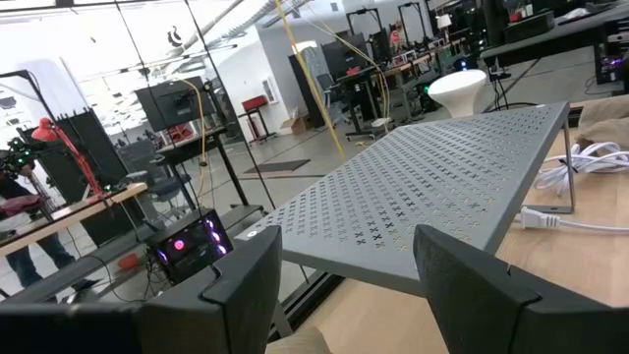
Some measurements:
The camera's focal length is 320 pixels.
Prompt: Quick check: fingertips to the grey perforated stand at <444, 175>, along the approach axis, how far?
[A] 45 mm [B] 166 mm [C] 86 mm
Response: B

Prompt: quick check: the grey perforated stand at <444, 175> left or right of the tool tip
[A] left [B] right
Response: B

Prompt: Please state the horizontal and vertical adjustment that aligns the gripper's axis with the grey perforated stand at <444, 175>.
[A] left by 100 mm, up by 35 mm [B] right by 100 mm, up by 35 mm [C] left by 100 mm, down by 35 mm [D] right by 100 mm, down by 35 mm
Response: D

